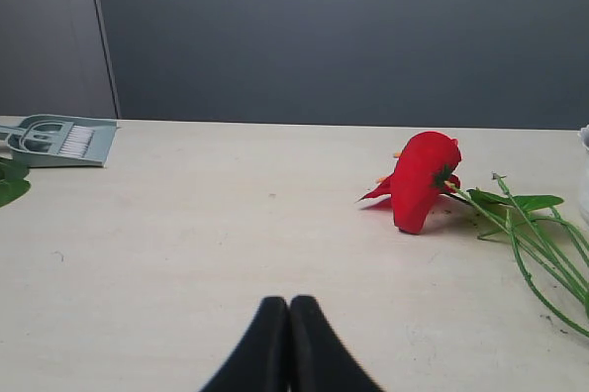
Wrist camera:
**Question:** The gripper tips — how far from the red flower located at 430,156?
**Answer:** Measured from the fingertips, the red flower located at 430,156 is 32.8 cm away.

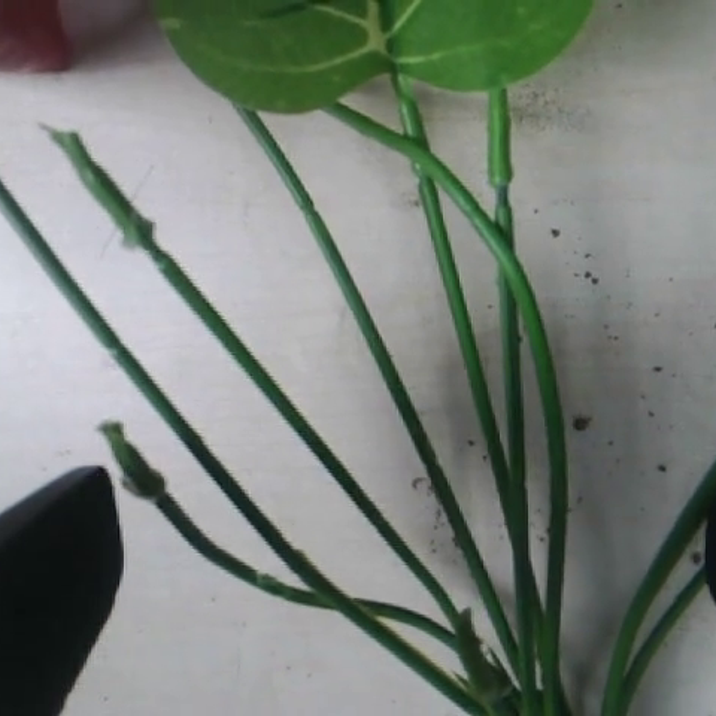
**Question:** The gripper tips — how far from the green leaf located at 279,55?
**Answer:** Measured from the fingertips, the green leaf located at 279,55 is 7.7 cm away.

